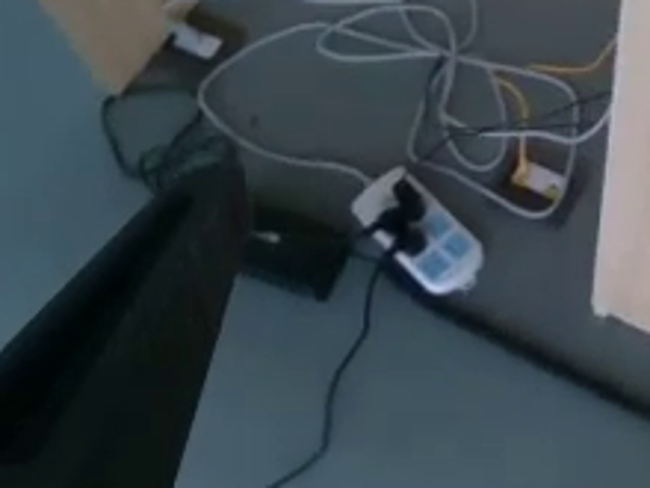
Let me check the distance from point x=122, y=66 to point x=456, y=486. (in centimeters) Digits only.
64.3
How far is point x=122, y=66 from me, looking through this camera? (in centimeters) Digits only.
126.3
From where this photo was taken, how far away is point x=642, y=483? (in centimeters) Digits only.
98.6
What is the Euclidean distance between point x=317, y=28 and point x=642, y=483? (in centimeters) Digits only.
68.0
Next, the distance between point x=648, y=167 and point x=450, y=181. (in centimeters) Digits only.
42.3
Pick the farther one: point x=317, y=28 or point x=553, y=347.
point x=317, y=28
What is the depth value of point x=456, y=486? (in centimeters) Digits only.
102.0
How much distance separates the camera from point x=648, y=167? (in centimeters) Digits only.
73.8
